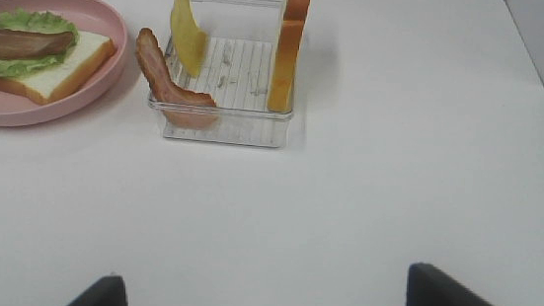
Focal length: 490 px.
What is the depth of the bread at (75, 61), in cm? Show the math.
True span ≈ 11.3 cm
Endpoints: (12, 92), (114, 44)
Span in pixels = √((114 - 12)² + (92 - 44)²) = 113 px
Distance from the camera = focal length · true span / span in pixels = 490 · 11.3 / 113 = 49.0 cm
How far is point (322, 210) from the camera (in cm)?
42.5
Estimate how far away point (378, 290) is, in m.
0.38
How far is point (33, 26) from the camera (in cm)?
53.4
